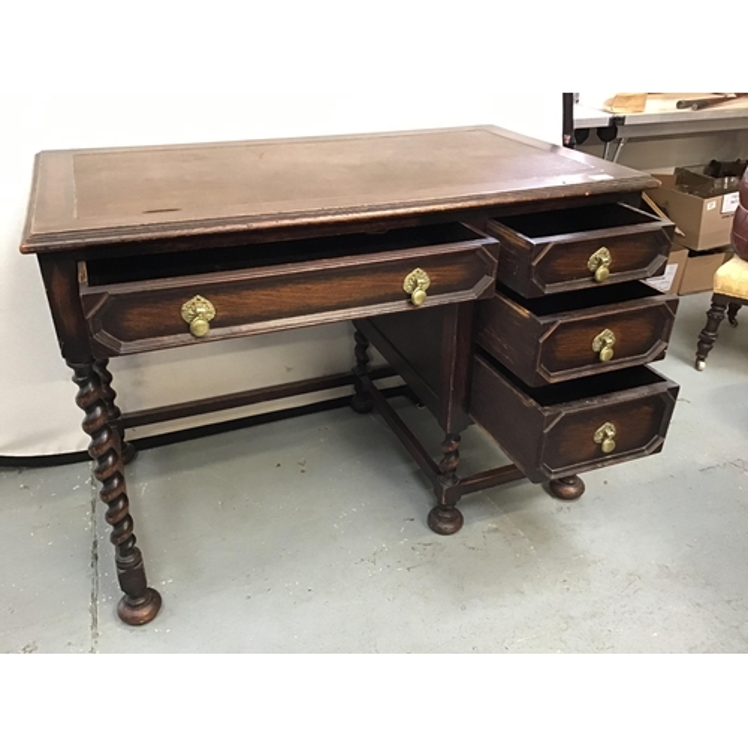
- Work out how far the spot at pixel (x=718, y=626) is from the camera's viewpoint. [centimeters] Reply in plain English.
- Its depth is about 191 centimeters.
- Could you estimate how far the spot at pixel (x=299, y=370) is from the camera, in centimeters? Reply in plain English.
- Somewhere near 249 centimeters.
- Please determine how far apart the open drawer at (x=280, y=286) and the bun foot at (x=139, y=608) are. [centimeters] Reply in plain English.
- Approximately 69 centimeters.
